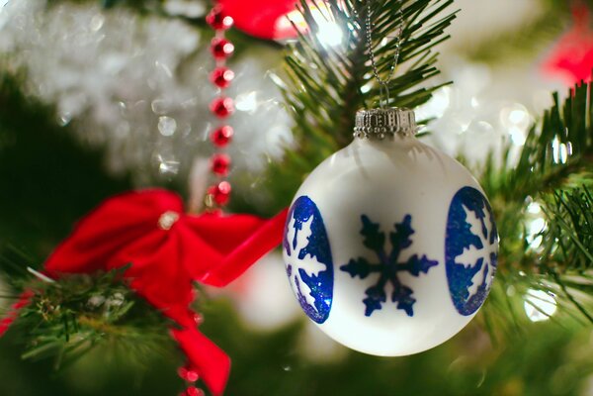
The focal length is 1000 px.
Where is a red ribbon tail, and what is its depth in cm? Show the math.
Pixel: (248, 252)
Edges: (208, 284), (288, 212)
Size in the image = sqrt((288 - 208)**2 + (284 - 212)**2) = 108 px
Real size ~ 3.7 cm
Distance from the camera = focal length * real size / size in the image = 1000 * 3.7 / 108 = 34.3 cm
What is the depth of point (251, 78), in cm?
48.0
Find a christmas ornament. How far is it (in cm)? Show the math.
Pixel: (389, 242)
Edges: (381, 111), (397, 354)
Size in the image = sqrt((397 - 381)**2 + (354 - 111)**2) = 244 px
Real size ~ 7.4 cm
Distance from the camera = focal length * real size / size in the image = 1000 * 7.4 / 244 = 30.3 cm
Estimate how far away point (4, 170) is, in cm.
43.9
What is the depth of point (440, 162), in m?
0.306
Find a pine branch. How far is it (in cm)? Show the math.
Pixel: (88, 320)
Edges: (19, 316), (169, 324)
Size in the image = sqrt((169 - 19)**2 + (324 - 316)**2) = 150 px
Real size ~ 5.3 cm
Distance from the camera = focal length * real size / size in the image = 1000 * 5.3 / 150 = 35.3 cm
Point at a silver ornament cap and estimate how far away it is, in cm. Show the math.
Pixel: (384, 123)
Edges: (355, 125), (415, 121)
Size in the image = sqrt((415 - 355)**2 + (125 - 121)**2) = 60 px
Real size ~ 1.9 cm
Distance from the camera = focal length * real size / size in the image = 1000 * 1.9 / 60 = 31.7 cm
